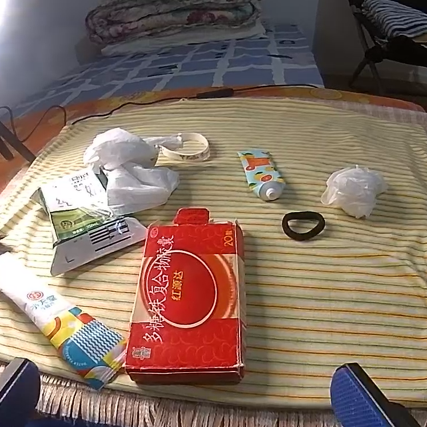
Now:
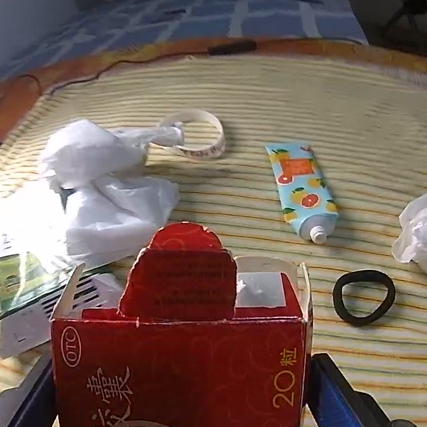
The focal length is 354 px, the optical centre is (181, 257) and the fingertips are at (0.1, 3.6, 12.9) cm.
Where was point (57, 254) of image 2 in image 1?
[98, 208]
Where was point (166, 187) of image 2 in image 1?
[171, 172]
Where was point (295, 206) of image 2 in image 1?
[256, 182]
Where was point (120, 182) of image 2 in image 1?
[142, 166]
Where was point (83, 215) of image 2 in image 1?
[119, 181]
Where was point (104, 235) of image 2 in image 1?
[134, 193]
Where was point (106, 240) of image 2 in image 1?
[135, 196]
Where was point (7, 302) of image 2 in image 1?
[62, 234]
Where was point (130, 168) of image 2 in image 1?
[147, 160]
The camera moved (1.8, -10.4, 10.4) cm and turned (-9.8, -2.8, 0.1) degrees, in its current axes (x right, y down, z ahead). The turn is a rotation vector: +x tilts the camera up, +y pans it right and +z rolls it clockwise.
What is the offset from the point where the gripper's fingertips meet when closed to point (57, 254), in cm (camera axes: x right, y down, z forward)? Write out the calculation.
Match in image 1: (98, 208)
Lens distortion: small
Corrected for the turn = (98, 208) rotated by (9.8, 2.8, -0.1) degrees = (113, 145)
Shift in y = 145 - 254 = -109 px
Pixels from centre = 145 - 257 = -112 px
Depth = (focal length * move down - pixels from centre * move ahead) / shift = (354 * (-10.4) - (-112) * 10.4) / (-109) = (-3681.6 - (-1164.8)) / (-109) = -2516.8 / (-109) = 23.1 cm
Right of the camera: about -8.4 cm
Down from the camera: about -0.2 cm
From the fingertips = (right, down, depth) - fingertips = (-8.4, -0.2, 23.1) - (0.1, 3.6, 12.9) = (-8.5, -3.8, 10.2) cm
If I closed now, would that point be between the fingertips? no
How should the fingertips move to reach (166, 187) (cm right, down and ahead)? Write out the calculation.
Match in image 1: (171, 172)
Lens distortion: small
Corrected for the turn = (171, 172) rotated by (9.8, 2.8, -0.1) degrees = (188, 105)
Shift in y = 105 - 187 = -82 px
Pixels from centre = 105 - 257 = -152 px
Depth = (focal length * move down - pixels from centre * move ahead) / shift = (354 * (-10.4) - (-152) * 10.4) / (-82) = (-3681.6 - (-1580.8)) / (-82) = -2100.8 / (-82) = 25.6 cm
Right of the camera = (x - centre x) * depth / focal length = (166 - 181) * 25.6 / 354 = -1.1 cm
Down from the camera = (y - centre y) * depth / focal length = (187 - 257) * 25.6 / 354 = -5.1 cm
From the fingertips = (right, down, depth) - fingertips = (-1.1, -5.1, 25.6) - (0.1, 3.6, 12.9) = (-1.2, -8.7, 12.7) cm
If I closed now, would that point be between the fingertips? no
